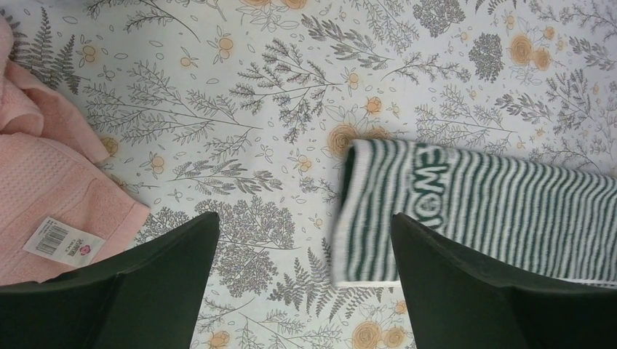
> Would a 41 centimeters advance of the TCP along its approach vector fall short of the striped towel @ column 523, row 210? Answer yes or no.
no
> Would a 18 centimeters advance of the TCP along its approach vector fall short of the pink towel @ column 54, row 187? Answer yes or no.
no
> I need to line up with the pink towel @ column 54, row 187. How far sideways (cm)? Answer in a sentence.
The side offset from the fingertips to the pink towel @ column 54, row 187 works out to 20.5 centimeters to the left.
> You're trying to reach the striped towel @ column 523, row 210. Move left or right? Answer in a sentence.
The striped towel @ column 523, row 210 is positioned to the gripper's right.
